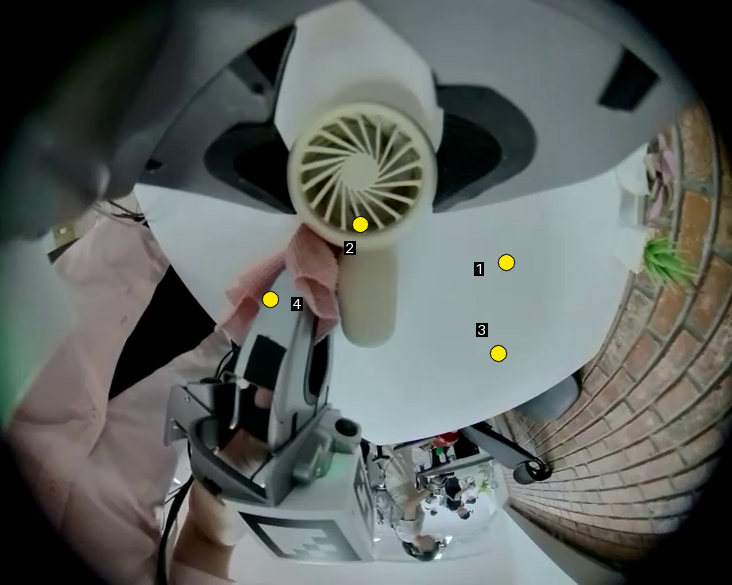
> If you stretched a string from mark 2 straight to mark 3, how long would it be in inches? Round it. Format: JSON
{"estimate_in": 9}
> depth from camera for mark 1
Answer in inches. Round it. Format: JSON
{"estimate_in": 5}
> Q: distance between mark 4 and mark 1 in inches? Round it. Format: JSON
{"estimate_in": 7}
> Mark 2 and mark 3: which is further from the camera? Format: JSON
{"estimate": "mark 3"}
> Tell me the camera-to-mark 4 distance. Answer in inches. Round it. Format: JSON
{"estimate_in": 3}
